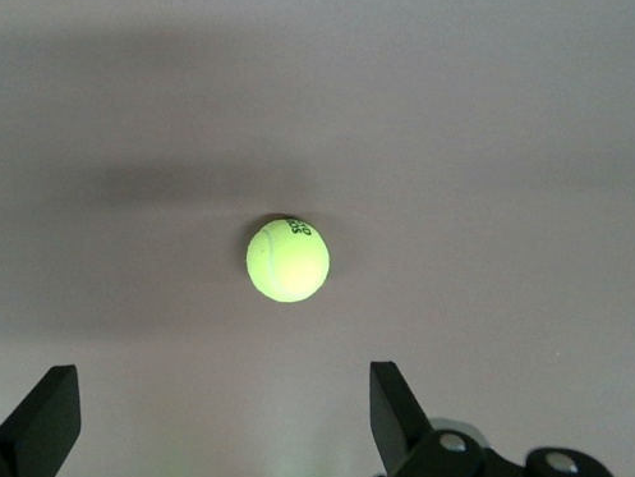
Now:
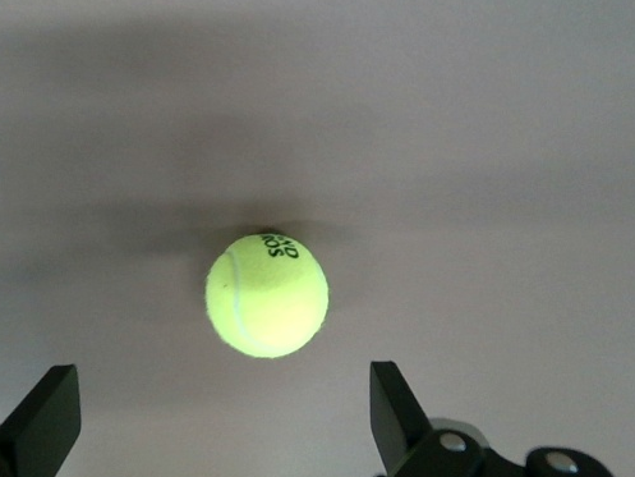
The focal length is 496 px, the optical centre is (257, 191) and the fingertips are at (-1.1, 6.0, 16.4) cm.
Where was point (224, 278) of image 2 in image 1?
[262, 245]
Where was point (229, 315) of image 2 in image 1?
[263, 271]
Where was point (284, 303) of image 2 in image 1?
[301, 263]
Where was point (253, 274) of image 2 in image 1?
[282, 244]
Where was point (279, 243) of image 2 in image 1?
[298, 225]
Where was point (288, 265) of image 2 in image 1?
[304, 239]
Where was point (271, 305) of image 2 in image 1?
[292, 264]
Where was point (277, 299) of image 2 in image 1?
[297, 260]
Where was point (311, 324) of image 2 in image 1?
[316, 281]
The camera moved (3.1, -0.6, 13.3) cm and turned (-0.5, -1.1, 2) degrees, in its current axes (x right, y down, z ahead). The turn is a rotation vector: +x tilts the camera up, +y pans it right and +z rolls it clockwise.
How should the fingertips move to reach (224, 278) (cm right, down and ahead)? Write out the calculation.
In image 1: (262, 245)
Lens distortion: small
Corrected for the turn = (262, 245) rotated by (0.5, 1.1, -2) degrees = (273, 240)
Shift in x = 273 - 224 = 49 px
Pixels from centre = 273 - 257 = 16 px
Depth = (focal length · move right - pixels from centre · move ahead) / shift = (496 · 3.1 - 16 · 13.3) / 49 = (1537.6 - 212.8) / 49 = 1324.8 / 49 = 27.0 cm
Right of the camera = (x - centre x) · depth / focal length = (224 - 257) · 27.0 / 496 = -1.8 cm
Down from the camera = (y - centre y) · depth / focal length = (278 - 191) · 27.0 / 496 = 4.7 cm
From the fingertips = (right, down, depth) - fingertips = (-1.8, 4.7, 27.0) - (-1.1, 6.0, 16.4) = (-0.7, -1.3, 10.6) cm
If I closed now, would that point be between the fingertips? no
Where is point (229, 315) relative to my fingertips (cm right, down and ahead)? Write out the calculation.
In image 1: (263, 271)
Lens distortion: small
Corrected for the turn = (263, 271) rotated by (0.5, 1.1, -2) degrees = (275, 266)
Shift in y = 266 - 315 = -49 px
Pixels from centre = 266 - 191 = 75 px
Depth = (focal length · move down - pixels from centre · move ahead) / shift = (496 · (-0.6) - 75 · 13.3) / (-49) = (-297.6 - 997.5) / (-49) = -1295.1 / (-49) = 26.4 cm
Right of the camera = (x - centre x) · depth / focal length = (229 - 257) · 26.4 / 496 = -1.5 cm
Down from the camera = (y - centre y) · depth / focal length = (315 - 191) · 26.4 / 496 = 6.6 cm
From the fingertips = (right, down, depth) - fingertips = (-1.5, 6.6, 26.4) - (-1.1, 6.0, 16.4) = (-0.4, 0.6, 10.0) cm
If I closed now, would that point be between the fingertips? no
